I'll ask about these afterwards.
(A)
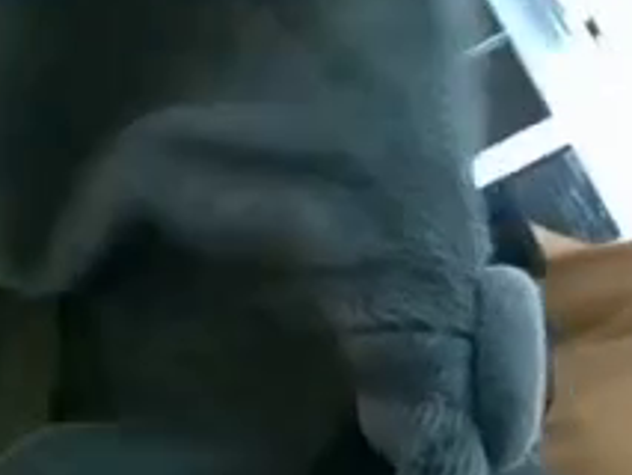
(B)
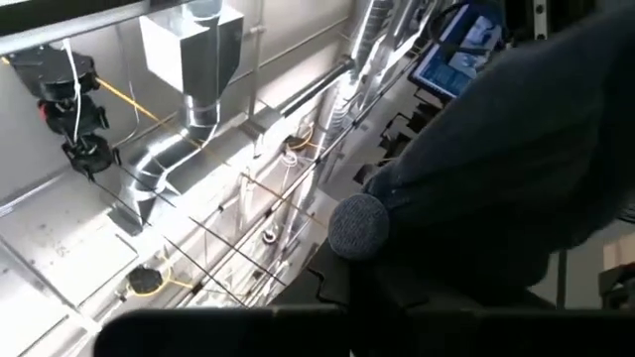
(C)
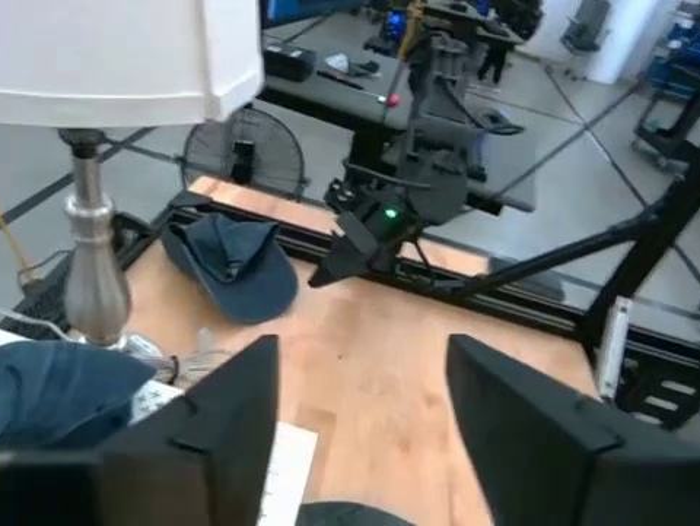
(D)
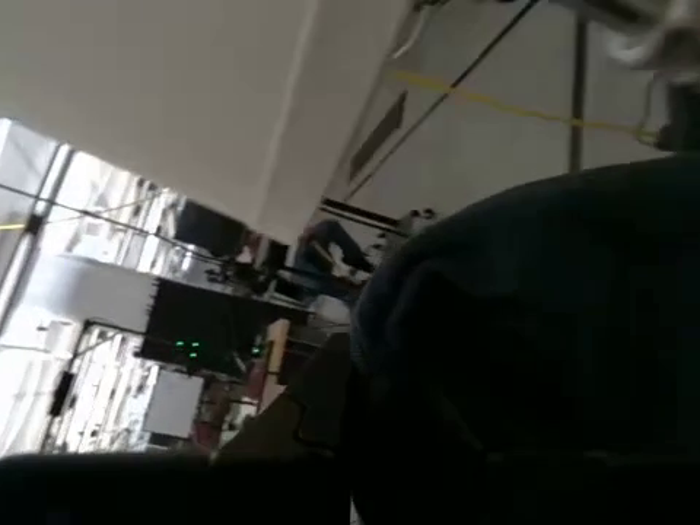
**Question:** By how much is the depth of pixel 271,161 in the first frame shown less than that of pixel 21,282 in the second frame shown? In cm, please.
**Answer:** 198.7 cm.

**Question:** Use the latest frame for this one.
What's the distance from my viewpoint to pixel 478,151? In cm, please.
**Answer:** Around 267.1 cm.

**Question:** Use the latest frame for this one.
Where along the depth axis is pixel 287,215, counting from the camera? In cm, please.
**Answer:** Around 17.3 cm.

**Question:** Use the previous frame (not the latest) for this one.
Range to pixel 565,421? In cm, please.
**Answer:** Around 6.7 cm.

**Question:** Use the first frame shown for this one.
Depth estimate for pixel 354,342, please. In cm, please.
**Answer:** Around 9.2 cm.

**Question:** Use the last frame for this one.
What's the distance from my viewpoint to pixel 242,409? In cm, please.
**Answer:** Around 247.7 cm.

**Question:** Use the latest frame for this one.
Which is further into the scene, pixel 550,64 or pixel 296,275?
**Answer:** Pixel 296,275.

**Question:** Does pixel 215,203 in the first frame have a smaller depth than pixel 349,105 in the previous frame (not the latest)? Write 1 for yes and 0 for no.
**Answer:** 1

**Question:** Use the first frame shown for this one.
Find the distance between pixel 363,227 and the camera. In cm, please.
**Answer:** Around 9.7 cm.

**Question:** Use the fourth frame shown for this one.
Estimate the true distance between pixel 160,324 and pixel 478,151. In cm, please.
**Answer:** Around 227.9 cm.

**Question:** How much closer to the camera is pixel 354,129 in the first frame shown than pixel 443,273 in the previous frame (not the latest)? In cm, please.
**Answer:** 75.3 cm.

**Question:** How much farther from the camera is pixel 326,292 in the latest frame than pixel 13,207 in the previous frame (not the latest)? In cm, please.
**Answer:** 119.7 cm.

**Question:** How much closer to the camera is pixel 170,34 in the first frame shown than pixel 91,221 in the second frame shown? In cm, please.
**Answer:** 233.1 cm.

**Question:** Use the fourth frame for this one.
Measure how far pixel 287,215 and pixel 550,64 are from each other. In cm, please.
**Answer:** Around 249.5 cm.

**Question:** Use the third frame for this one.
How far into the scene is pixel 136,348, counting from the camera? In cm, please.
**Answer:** Around 49.9 cm.

